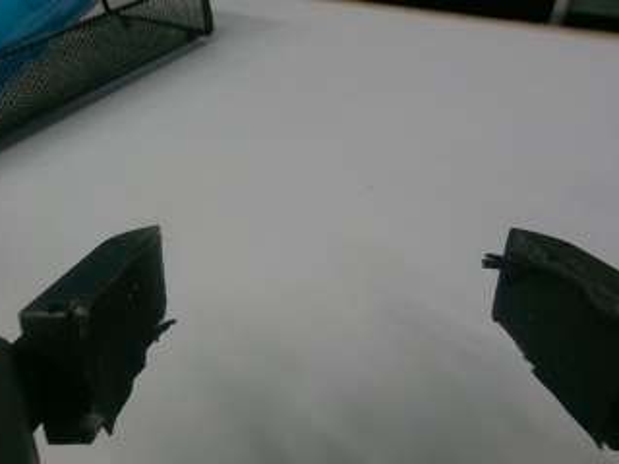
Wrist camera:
**How far is the point at 587,78 from where the picture was taken?**
approx. 12.6 in

**If I'm looking through this camera, how far away is the point at 84,254?**
approx. 8.5 in

**Am I right that the basket at 43,72 is closer to the camera than the point at 376,401, or not? If something is missing from the image, reply "NOT_FOUND".**
no

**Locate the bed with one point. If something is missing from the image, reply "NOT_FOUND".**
NOT_FOUND

